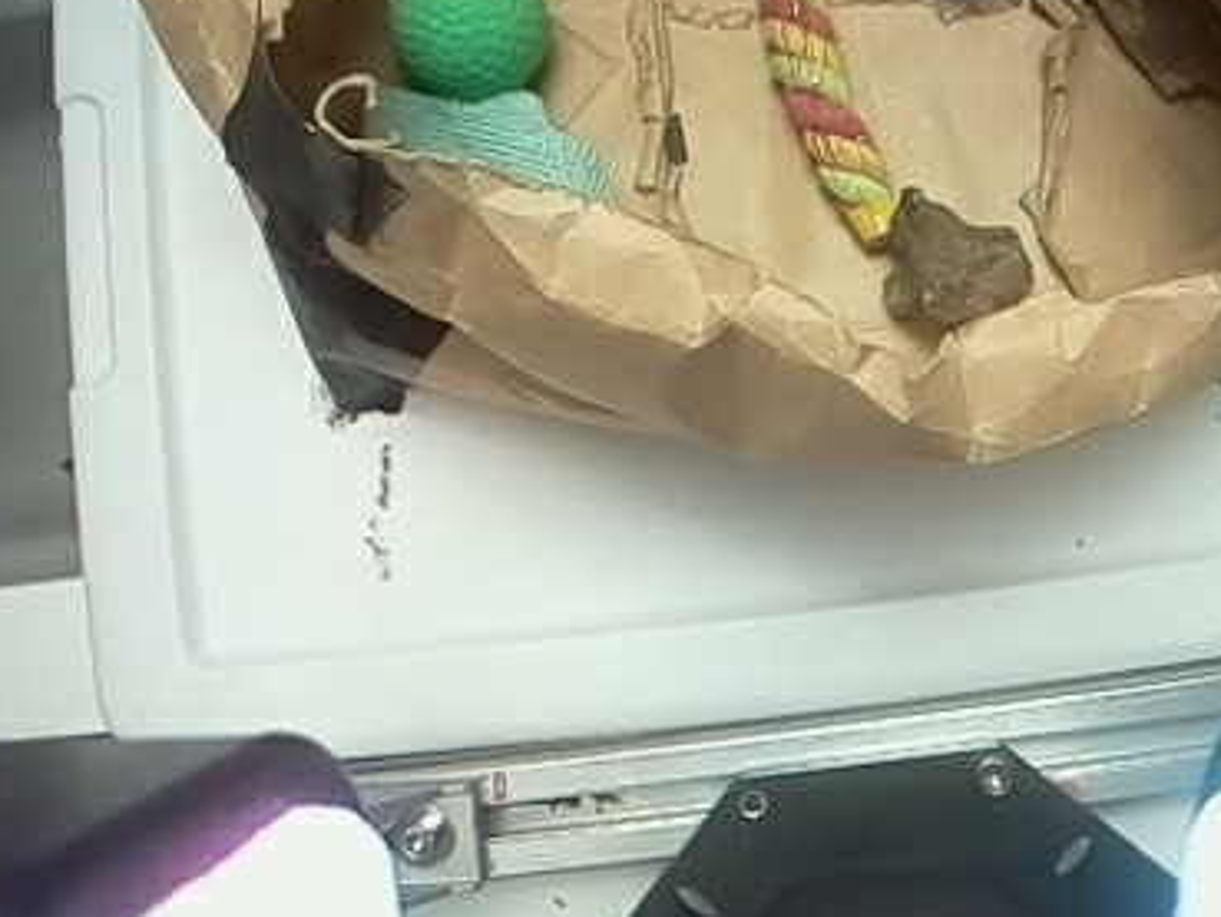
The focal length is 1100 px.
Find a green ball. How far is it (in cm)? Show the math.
Pixel: (464, 1)
Edges: (392, 38), (543, 1)
Span in the image = √((543 - 392)² + (38 - 1)²) = 155 px
Physical span ≈ 4.0 cm
Distance from the camera = focal length × physical span / span in the image = 1100 × 4.0 / 155 = 28.4 cm
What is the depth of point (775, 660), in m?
0.292
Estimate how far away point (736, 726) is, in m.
0.292
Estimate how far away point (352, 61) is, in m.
0.303
